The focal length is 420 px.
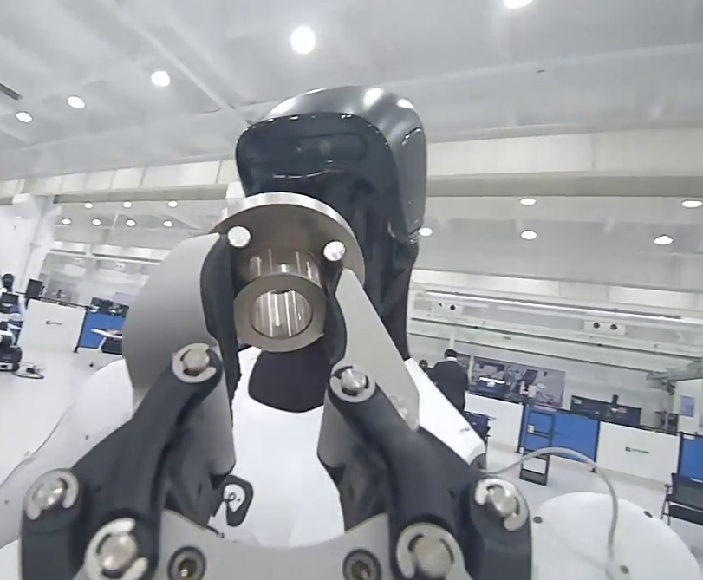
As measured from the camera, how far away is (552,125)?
18.243 ft

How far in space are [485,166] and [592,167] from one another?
1.255 m

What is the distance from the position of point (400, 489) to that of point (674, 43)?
607.9 centimetres

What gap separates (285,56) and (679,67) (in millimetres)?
4261

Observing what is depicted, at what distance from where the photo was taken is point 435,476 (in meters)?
0.077

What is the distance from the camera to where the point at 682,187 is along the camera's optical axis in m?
5.666

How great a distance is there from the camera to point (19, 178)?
20.873 ft

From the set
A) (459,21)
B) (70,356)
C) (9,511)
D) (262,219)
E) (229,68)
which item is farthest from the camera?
(70,356)

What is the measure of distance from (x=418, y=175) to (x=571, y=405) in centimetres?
797.0

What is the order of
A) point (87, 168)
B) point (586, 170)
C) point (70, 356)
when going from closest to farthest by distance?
point (586, 170) → point (70, 356) → point (87, 168)

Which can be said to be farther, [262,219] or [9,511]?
[9,511]

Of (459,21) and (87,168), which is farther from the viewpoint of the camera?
(87,168)

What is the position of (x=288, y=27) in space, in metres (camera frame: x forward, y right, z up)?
(4.427, -0.678, 2.922)

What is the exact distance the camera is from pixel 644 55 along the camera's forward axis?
15.011 feet

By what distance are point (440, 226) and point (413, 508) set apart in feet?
25.162

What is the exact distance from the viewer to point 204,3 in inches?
162.63

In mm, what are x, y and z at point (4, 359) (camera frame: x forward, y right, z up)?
(4618, -4467, -923)

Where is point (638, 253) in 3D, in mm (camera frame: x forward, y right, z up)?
(6922, 4313, 557)

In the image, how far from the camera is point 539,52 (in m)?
4.699

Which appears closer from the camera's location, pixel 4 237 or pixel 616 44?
pixel 616 44

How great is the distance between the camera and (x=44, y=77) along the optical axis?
5152mm

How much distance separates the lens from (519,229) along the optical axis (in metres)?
7.185

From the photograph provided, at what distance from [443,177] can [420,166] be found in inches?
229.80
